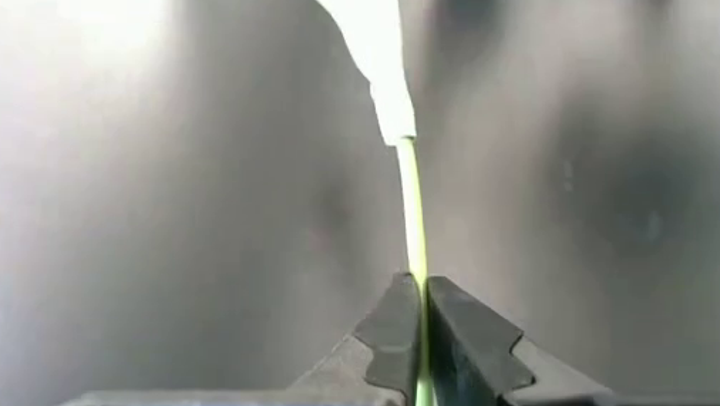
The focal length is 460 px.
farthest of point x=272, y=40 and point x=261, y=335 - Point x=272, y=40.
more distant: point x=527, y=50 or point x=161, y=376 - Point x=527, y=50.
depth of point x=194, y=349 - 0.161 metres.
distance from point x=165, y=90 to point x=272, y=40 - 0.059 metres.
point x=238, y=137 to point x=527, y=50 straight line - 0.156 metres.
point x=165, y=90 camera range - 0.224 metres.
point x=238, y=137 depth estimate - 0.210 metres.
